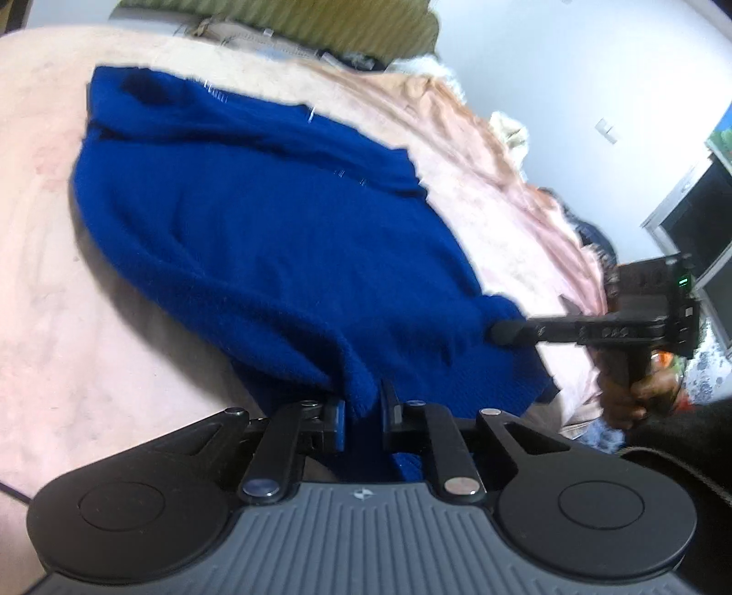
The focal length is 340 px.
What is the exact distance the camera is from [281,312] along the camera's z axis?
13.5 centimetres

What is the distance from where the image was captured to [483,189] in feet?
2.182

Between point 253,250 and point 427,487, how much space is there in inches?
7.45

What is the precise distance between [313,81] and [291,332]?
0.727 metres

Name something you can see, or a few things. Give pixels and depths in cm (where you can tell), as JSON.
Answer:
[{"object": "deep-blue knitted sweater", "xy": [274, 237], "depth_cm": 23.5}, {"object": "pale pink bed cover", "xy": [59, 347]}]

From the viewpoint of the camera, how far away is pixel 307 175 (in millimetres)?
320

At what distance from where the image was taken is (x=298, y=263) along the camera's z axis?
229 mm

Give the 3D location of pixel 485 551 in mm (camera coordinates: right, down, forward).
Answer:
(20, 40, 43)

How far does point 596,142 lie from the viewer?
1.616m

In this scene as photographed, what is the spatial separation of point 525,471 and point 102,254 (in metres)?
0.214

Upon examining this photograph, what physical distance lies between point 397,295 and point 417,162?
0.394 metres

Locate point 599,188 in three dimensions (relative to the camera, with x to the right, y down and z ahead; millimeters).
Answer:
(1488, -731, 1691)

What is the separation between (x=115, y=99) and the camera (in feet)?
0.711

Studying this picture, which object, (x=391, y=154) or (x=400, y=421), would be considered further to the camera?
(x=391, y=154)

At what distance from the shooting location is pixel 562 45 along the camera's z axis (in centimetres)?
150.7

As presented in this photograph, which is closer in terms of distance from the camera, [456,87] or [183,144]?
[183,144]

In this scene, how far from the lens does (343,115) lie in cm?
54.3

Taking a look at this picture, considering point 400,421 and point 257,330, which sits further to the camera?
point 257,330
